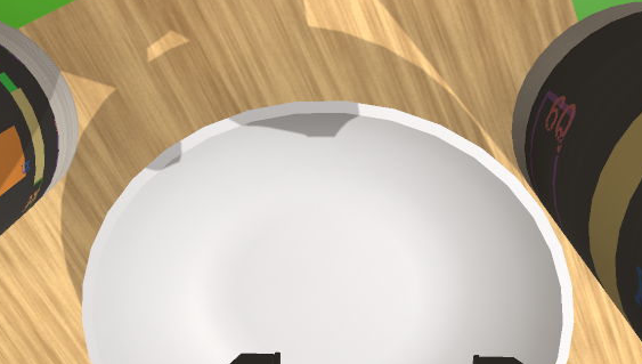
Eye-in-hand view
The straight-line distance between the bowl at 327,283 and point 446,200 is 4.7 cm.
Of the two, point 58,105 and point 253,334, the farther is point 253,334.
Between point 565,178 and the bowl at 327,283, the nearer to the camera turns out to be point 565,178.
The camera is separated from point 468,118 by 19.0 cm.
Point 34,199 has a depth from the camera of 17.7 cm.
The scene depth at point 163,167 is 16.8 cm.
